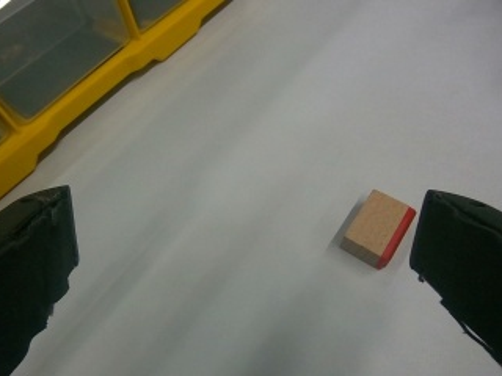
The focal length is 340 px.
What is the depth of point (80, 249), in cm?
20.9
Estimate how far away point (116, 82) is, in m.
0.277
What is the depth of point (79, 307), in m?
0.189
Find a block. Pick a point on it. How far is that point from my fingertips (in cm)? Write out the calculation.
Where the fingertips would meet: at (240, 210), depth ≈ 11.4 cm
Block: at (378, 227), depth ≈ 17.5 cm
Forward = object depth - fingertip depth = 17.5 - 11.4 = 6.1 cm
Right of the fingertips ≈ 7.7 cm
Down from the fingertips ≈ 1.3 cm
Straight-line distance = √(forward² + right² + down²) = √(6.1² + 7.7² + 1.3²) = 9.9 cm
